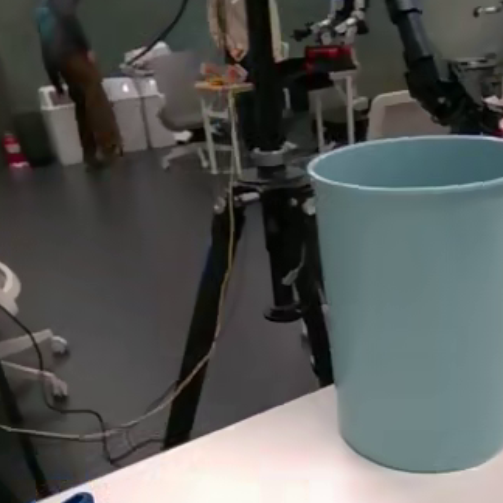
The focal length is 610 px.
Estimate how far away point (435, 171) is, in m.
0.498
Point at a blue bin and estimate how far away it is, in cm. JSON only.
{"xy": [426, 274], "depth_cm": 38.4}
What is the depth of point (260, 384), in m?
2.189
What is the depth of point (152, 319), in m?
2.795
